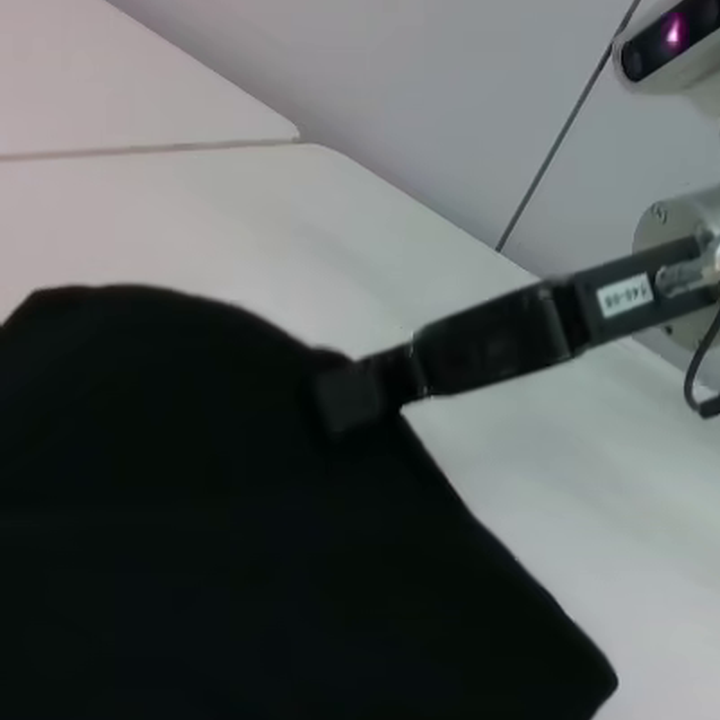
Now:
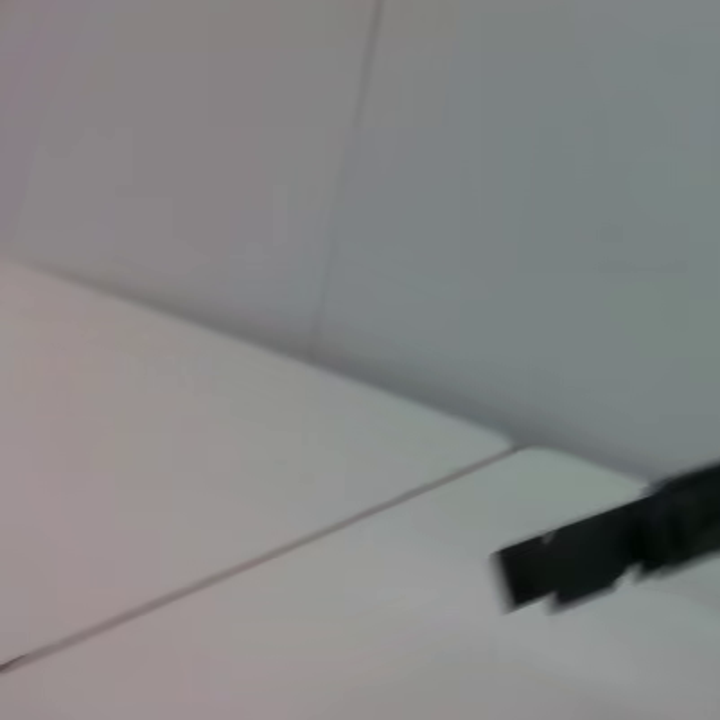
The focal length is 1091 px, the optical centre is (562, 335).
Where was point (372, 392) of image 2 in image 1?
[162, 45]
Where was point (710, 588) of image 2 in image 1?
[455, 304]
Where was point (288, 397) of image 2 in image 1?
[70, 22]
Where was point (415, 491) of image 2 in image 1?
[189, 146]
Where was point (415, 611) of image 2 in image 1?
[167, 245]
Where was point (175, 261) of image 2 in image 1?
out of view
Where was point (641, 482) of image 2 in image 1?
[417, 204]
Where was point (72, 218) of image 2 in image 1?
out of view
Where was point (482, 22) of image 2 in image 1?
out of view
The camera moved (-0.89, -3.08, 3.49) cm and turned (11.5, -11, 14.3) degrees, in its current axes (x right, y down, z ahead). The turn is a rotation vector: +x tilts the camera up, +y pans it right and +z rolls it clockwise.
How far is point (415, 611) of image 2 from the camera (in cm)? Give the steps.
Same point in image 1: (167, 245)
Lens distortion: small
Without the rotation = (167, 245) rotated by (-11.5, 11, -14.3) degrees = (404, 534)
Shift in y = 534 - 611 = -77 px
Pixels from centre = 534 - 335 = 199 px
Depth = (focal length * move down - pixels from centre * move ahead) / shift = (1091 * (-3.08) - 199 * 3.49) / (-77) = (-3360.28 - 694.51) / (-77) = -4054.79 / (-77) = 52.7 cm
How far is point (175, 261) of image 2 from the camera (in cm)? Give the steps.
Same point in image 1: out of view, so can't triangulate
Depth by eye ~ 97.7 cm
